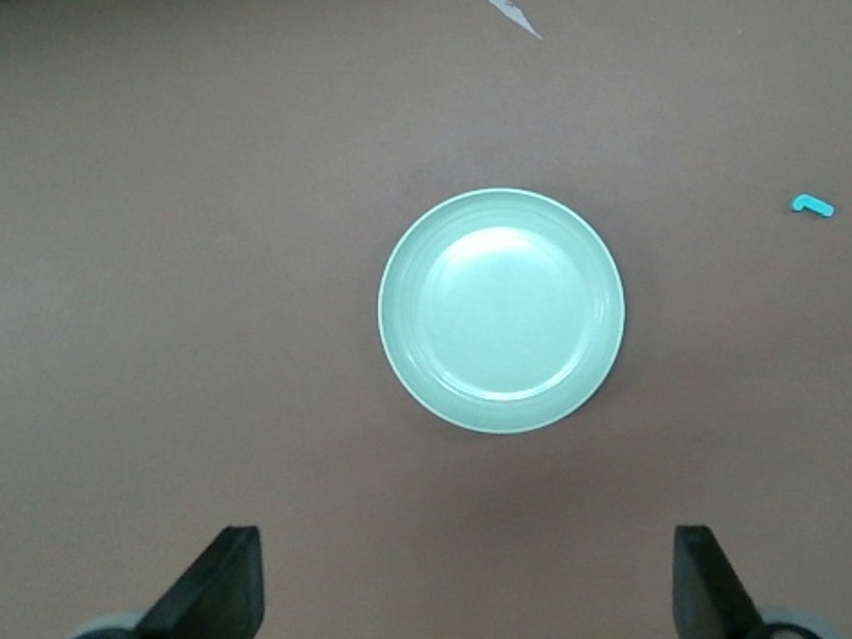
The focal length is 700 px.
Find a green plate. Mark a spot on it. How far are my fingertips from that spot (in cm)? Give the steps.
Where the fingertips would meet: at (469, 541), depth: about 16.4 cm
Green plate: at (501, 296), depth: about 57.6 cm
Ahead = object depth - fingertip depth = 57.6 - 16.4 = 41.2 cm
Right of the fingertips: about 0.1 cm
Down from the fingertips: about -4.7 cm
Total distance = sqrt(ahead^2 + right^2 + down^2) = sqrt(41.2^2 + 0.1^2 + (-4.7)^2) = 41.5 cm
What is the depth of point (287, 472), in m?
0.599
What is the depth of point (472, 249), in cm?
57.5
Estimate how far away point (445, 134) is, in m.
0.582
